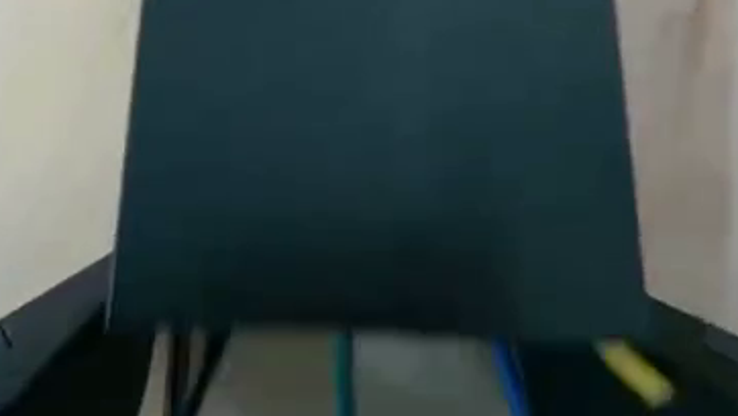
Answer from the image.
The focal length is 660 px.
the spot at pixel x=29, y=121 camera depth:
13.8 cm
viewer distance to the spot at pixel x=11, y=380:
5.8 cm
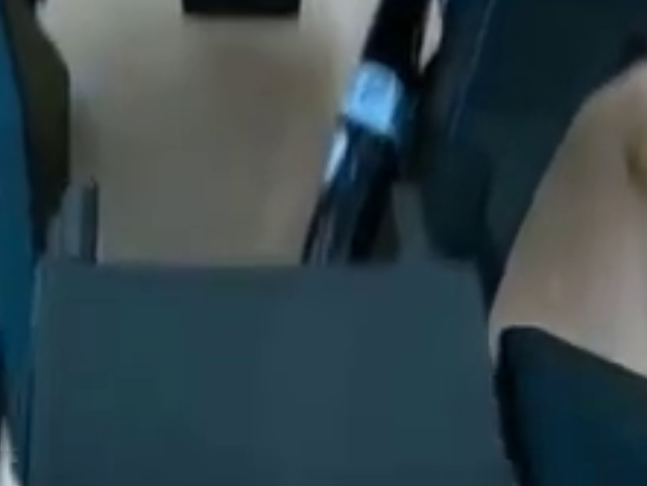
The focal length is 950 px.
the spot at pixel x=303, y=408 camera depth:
8.9 cm
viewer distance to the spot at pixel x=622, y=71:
14.7 cm
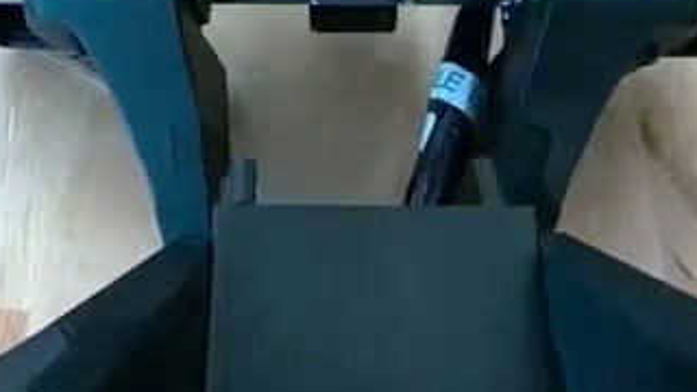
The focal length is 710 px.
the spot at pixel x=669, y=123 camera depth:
19.7 cm
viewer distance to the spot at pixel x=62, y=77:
18.4 cm
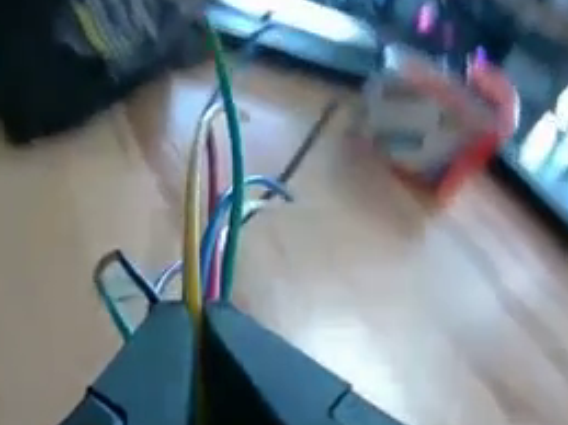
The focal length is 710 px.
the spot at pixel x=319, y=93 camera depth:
52.4 cm
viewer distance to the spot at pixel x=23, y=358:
21.0 cm
